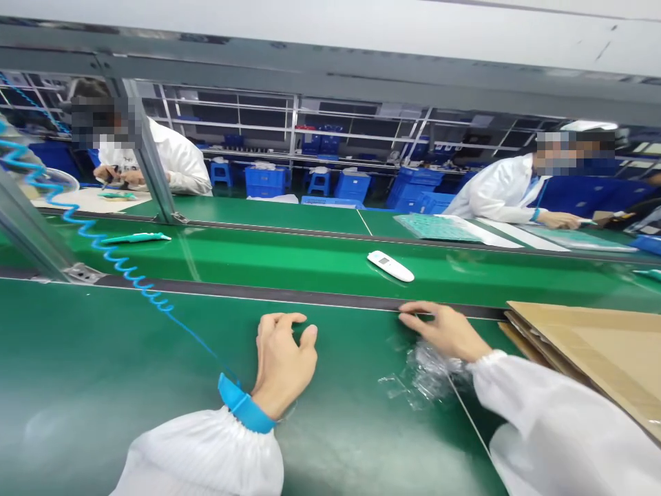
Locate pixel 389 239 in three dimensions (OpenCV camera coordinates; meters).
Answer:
(0.223, -0.044, 0.867)

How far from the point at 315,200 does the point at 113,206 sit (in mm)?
1654

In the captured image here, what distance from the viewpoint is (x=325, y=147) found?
17.764 ft

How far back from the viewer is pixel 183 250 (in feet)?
2.391

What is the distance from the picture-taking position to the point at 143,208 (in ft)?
2.316

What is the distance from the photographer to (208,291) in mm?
387

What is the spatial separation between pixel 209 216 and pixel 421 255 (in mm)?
1338

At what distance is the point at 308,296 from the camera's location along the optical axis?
1.384ft

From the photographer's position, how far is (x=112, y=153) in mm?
795

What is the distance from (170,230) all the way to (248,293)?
505 millimetres

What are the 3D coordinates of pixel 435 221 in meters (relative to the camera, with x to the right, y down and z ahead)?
(0.427, -0.144, 0.945)

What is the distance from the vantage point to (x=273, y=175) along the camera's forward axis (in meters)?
2.858

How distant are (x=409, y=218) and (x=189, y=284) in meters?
0.847

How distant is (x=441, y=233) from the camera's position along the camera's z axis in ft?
2.674

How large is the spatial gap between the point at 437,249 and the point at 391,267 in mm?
1063

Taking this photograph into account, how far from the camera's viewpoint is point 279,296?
415 mm

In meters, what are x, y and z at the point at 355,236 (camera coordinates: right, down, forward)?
(0.092, -0.062, 0.859)
